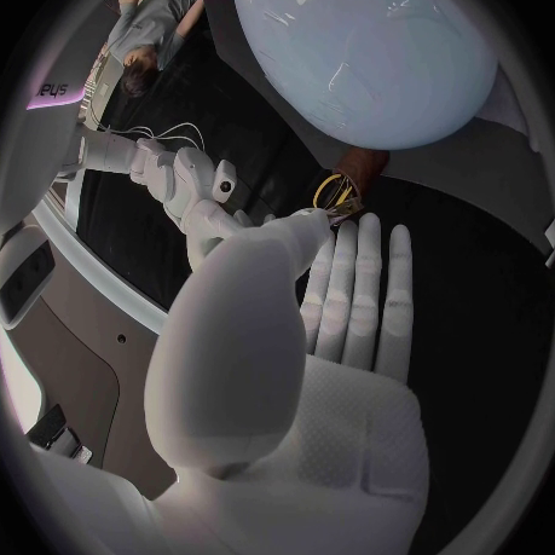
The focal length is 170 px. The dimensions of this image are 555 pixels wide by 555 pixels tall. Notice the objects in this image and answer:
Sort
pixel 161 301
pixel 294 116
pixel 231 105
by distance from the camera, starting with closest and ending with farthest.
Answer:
pixel 294 116 < pixel 231 105 < pixel 161 301

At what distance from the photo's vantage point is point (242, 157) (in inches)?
38.04

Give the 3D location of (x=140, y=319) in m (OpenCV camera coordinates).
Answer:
(-1.172, 0.294, 1.105)

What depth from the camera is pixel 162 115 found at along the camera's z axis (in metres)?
0.706

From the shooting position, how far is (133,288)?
3.746 ft

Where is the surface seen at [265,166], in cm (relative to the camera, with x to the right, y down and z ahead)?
(-8.3, -60.7, 102.0)

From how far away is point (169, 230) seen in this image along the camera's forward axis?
3.397 feet

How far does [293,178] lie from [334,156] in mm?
661

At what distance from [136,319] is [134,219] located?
664mm

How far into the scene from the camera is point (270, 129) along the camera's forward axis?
35.84 inches

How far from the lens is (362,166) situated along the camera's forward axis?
0.888ft

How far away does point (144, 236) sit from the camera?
3.258 ft

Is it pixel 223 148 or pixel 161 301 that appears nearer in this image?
pixel 223 148

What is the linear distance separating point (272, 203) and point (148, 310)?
1308 mm

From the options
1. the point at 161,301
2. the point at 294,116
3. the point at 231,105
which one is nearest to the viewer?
the point at 294,116

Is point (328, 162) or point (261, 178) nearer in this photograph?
point (328, 162)

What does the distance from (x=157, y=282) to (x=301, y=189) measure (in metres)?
1.320

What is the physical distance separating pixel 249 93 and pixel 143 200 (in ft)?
3.035

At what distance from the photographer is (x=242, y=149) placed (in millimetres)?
942

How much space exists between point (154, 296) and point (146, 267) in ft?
0.821

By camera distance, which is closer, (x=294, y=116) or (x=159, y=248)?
(x=294, y=116)

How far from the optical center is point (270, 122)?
2.914 ft

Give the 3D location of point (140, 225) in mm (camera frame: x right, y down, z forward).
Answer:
(-1021, -308, 953)
